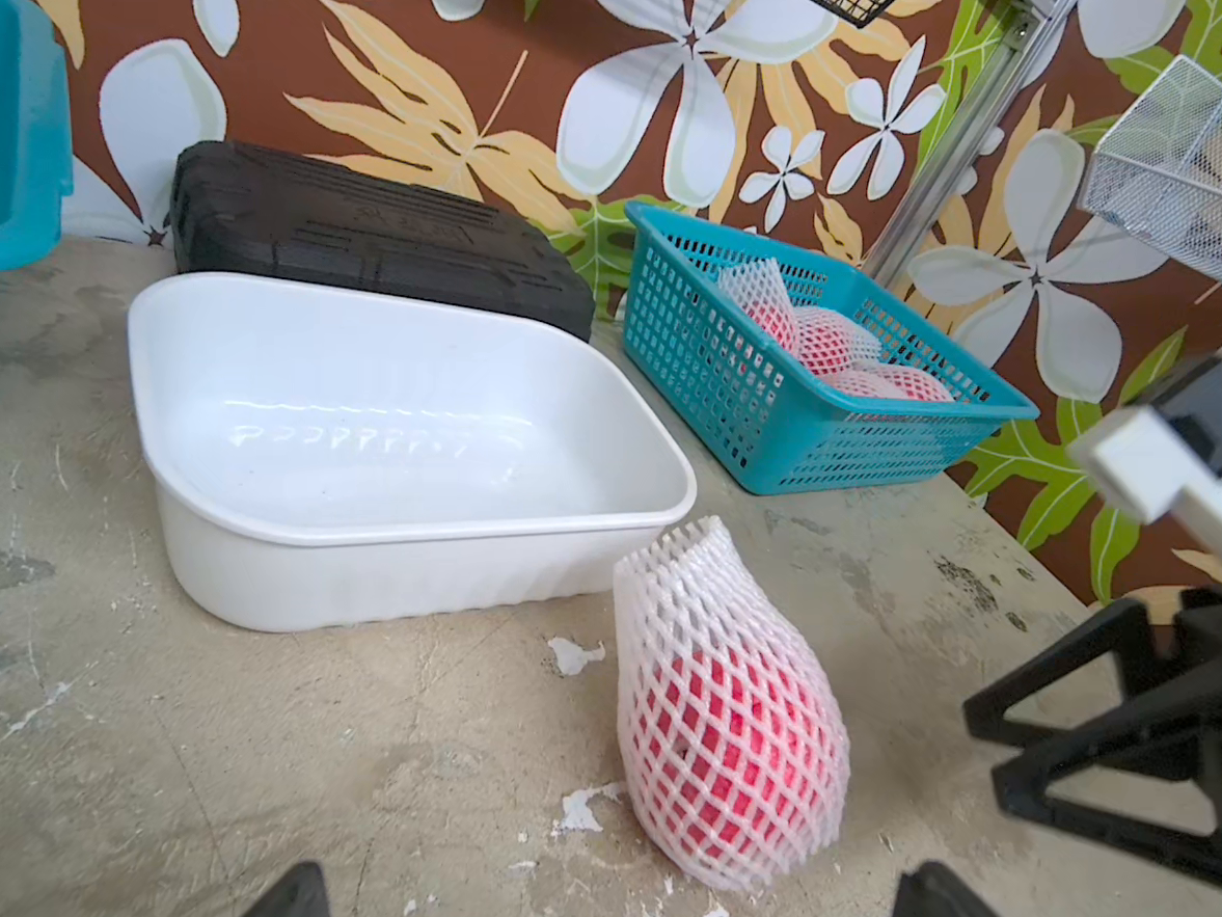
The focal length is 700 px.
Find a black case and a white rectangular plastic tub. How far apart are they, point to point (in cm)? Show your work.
Black case: pixel (287, 216), depth ≈ 37.7 cm
White rectangular plastic tub: pixel (405, 458), depth ≈ 37.7 cm
Offset across the image ≈ 13.8 cm
Depth offset = 37.7 - 37.7 = 0.0 cm
Straight-line distance = √(offset across the image² + depth offset²) = √(13.8² + 0.0²) = 13.8 cm
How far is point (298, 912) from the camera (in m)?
0.09
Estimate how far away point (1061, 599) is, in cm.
62.5
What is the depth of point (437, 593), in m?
0.29
